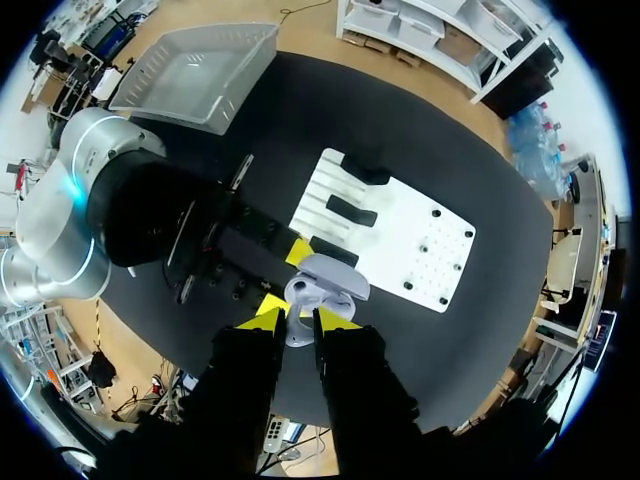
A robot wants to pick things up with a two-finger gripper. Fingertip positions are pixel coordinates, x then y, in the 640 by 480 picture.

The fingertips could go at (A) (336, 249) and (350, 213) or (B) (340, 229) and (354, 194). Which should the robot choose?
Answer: B

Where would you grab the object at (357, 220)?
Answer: [[342, 226], [354, 198]]

